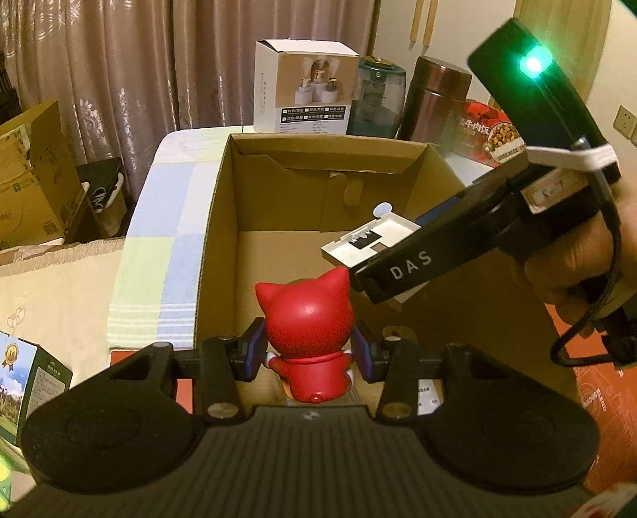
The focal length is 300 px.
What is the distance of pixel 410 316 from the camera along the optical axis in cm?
28.6

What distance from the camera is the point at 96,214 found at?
1.010 meters

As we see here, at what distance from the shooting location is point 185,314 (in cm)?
27.0

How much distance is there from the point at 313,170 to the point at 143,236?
22.3cm

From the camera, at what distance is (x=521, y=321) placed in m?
0.172

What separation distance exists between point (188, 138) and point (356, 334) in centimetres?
50.9

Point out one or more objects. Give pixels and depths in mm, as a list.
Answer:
- cardboard box (215, 207): 197 mm

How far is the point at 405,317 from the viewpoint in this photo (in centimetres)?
28.6

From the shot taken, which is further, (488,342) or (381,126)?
(381,126)

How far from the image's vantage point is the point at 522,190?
95mm

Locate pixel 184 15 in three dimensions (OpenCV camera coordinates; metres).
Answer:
(-0.492, -0.925, 0.800)

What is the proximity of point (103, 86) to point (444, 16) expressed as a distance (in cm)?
141.5

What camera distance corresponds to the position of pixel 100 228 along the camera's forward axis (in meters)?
1.052

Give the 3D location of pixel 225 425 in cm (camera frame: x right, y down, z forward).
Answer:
(-2.0, 3.9, 5.8)

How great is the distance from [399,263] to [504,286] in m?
0.127

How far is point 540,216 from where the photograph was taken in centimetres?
9.8

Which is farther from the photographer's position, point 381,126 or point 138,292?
point 381,126

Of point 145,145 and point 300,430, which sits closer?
point 300,430
